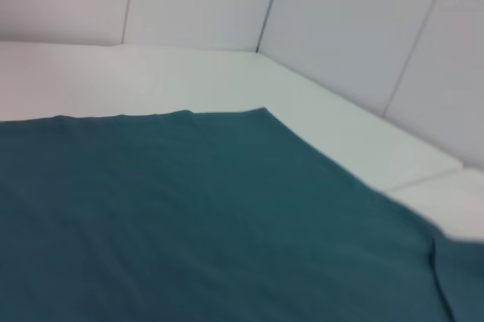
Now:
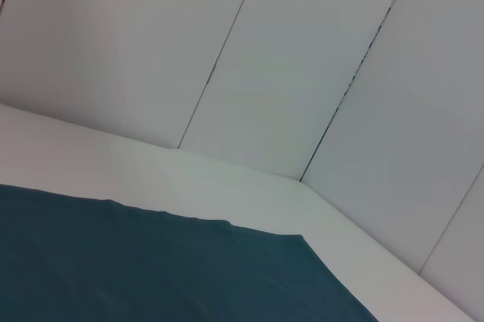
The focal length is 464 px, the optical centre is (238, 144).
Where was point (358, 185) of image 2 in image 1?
[314, 43]
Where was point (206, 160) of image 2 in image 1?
[155, 51]
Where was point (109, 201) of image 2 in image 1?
[60, 116]
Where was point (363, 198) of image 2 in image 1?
[321, 55]
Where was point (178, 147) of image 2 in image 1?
[122, 42]
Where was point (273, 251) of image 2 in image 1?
[239, 129]
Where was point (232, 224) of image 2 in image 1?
[194, 112]
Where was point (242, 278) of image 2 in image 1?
[212, 162]
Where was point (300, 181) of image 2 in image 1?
[256, 52]
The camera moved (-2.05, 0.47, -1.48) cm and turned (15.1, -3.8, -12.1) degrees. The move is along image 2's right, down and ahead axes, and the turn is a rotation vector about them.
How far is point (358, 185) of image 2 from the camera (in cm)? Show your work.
Same point in image 1: (314, 43)
Lens distortion: small
Without the rotation = (314, 43) rotated by (-15.1, 3.8, 12.1) degrees = (351, 187)
Disparity in x = 351 − 358 = -7 px, too small to triangulate
Estimated depth ≈ 109.7 cm
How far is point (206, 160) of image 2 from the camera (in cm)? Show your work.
Same point in image 1: (155, 51)
Lens distortion: small
Without the rotation = (155, 51) rotated by (-15.1, 3.8, 12.1) degrees = (196, 162)
Disparity in x = 196 − 206 = -10 px
Pixels from centre = 196 − 238 = -42 px
Depth = (focal length × move right − pixels from centre × move ahead) ÷ disparity = (464 × (-2.05) − (-42) × (-1.48)) ÷ (-10) = (-951.2 − 62.16) ÷ (-10) = -1013.36 ÷ (-10) = 101.3 cm
